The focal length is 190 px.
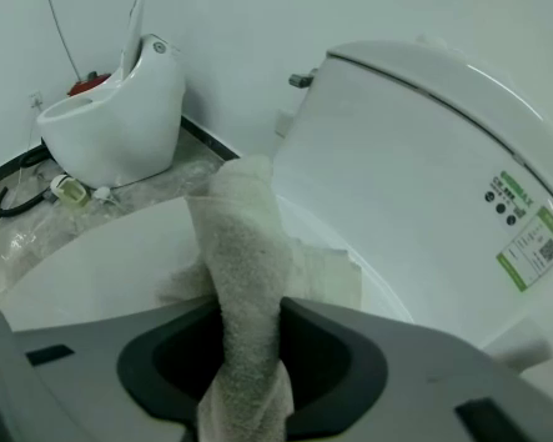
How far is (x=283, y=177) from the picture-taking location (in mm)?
293

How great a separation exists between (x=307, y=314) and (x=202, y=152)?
115.2 cm

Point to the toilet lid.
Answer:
[102, 264]

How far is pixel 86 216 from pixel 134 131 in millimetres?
444

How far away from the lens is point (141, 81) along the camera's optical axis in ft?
1.524

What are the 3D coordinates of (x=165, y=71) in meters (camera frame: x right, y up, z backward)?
(-0.412, 0.566, -0.508)

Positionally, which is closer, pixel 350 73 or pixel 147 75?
pixel 350 73

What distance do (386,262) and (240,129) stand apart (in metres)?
0.830

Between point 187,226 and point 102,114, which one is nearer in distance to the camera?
point 187,226

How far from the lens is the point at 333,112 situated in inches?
8.28

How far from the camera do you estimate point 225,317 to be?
0.088 meters

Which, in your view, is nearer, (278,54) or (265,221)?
(265,221)

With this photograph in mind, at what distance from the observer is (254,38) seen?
50.8cm

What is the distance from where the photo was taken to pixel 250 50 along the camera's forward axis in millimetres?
550

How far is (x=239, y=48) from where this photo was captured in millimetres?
570

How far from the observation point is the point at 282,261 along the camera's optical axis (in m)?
0.102

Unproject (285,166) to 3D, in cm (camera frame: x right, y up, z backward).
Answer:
(1.5, 8.4, -28.5)

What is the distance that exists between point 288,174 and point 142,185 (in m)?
0.849
